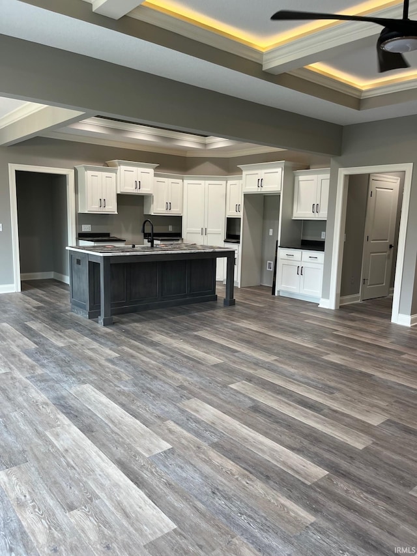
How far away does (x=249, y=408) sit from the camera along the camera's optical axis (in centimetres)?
301

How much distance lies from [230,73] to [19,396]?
3356mm

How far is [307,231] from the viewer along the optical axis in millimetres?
7504

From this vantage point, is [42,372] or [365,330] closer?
[42,372]

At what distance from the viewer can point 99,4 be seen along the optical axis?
9.25 feet

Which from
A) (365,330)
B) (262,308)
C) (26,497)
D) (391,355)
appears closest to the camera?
(26,497)

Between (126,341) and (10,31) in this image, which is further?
(126,341)

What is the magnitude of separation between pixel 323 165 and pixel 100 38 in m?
4.96

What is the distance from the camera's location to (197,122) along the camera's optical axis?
432 cm

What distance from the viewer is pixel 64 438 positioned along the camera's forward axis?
2547 millimetres

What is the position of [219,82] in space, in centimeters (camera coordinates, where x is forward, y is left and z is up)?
(408, -11, 196)

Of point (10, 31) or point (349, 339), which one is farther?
point (349, 339)

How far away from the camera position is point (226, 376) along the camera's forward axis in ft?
11.8

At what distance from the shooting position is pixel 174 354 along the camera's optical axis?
13.5 feet

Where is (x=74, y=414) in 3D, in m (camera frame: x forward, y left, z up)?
(2.84, 0.94, -0.96)

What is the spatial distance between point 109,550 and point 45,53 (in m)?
3.50

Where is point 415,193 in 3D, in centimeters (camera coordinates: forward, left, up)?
(527, -268, 110)

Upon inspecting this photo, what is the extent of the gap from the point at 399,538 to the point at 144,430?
1539 millimetres

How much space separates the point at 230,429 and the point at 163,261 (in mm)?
3319

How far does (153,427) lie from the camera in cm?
270

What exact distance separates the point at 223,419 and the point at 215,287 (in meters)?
4.00

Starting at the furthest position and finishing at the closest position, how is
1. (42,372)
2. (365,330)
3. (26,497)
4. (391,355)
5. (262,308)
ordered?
(262,308)
(365,330)
(391,355)
(42,372)
(26,497)

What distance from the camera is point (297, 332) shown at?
5016 mm
